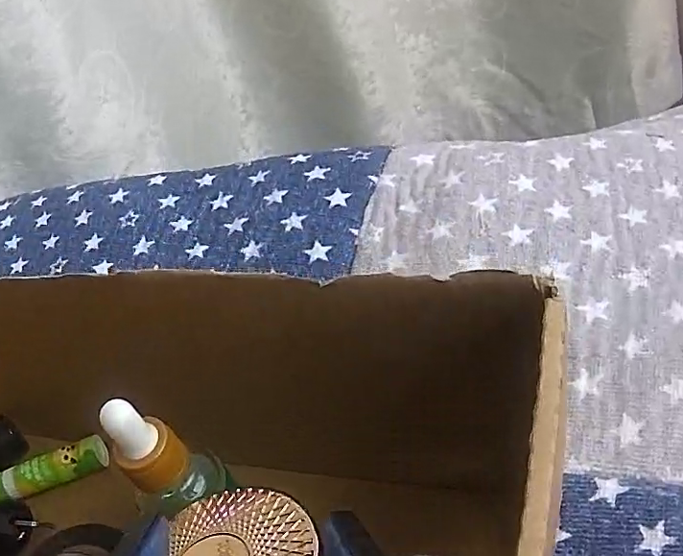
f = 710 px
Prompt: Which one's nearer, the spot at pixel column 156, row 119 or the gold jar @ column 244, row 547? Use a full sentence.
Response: Comparing the spot at pixel column 156, row 119 and the gold jar @ column 244, row 547, the smaller distance from the camera belongs to the gold jar @ column 244, row 547.

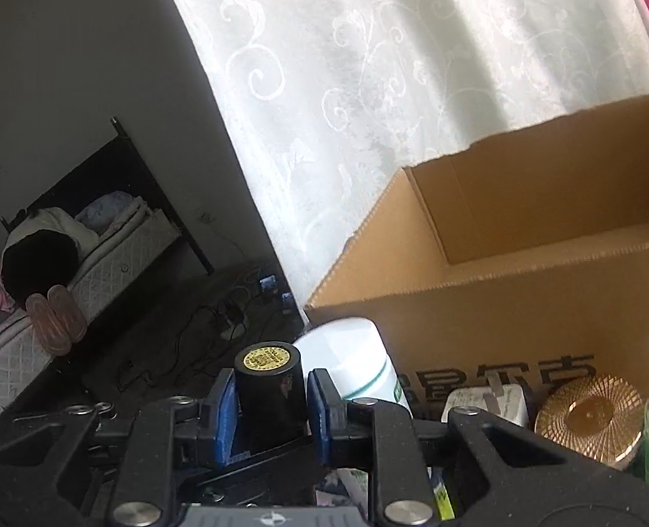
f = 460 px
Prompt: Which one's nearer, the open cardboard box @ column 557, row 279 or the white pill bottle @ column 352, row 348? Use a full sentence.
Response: Comparing the open cardboard box @ column 557, row 279 and the white pill bottle @ column 352, row 348, the smaller distance from the camera belongs to the open cardboard box.

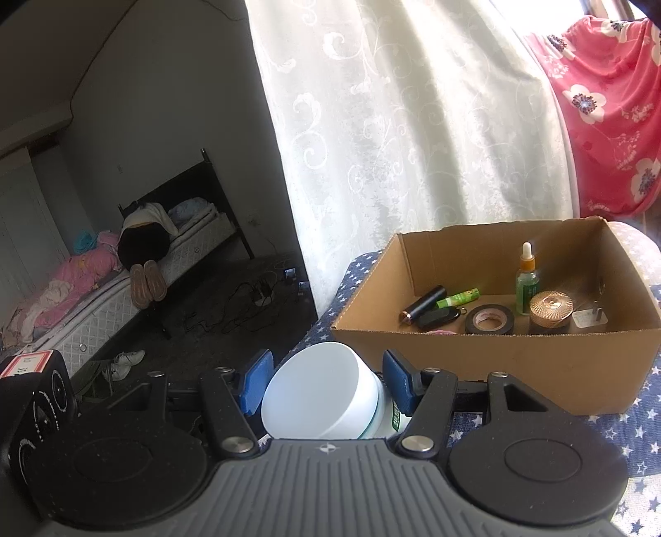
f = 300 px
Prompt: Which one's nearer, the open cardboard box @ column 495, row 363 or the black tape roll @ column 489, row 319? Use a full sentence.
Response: Comparing the open cardboard box @ column 495, row 363 and the black tape roll @ column 489, row 319, the smaller distance from the camera belongs to the open cardboard box.

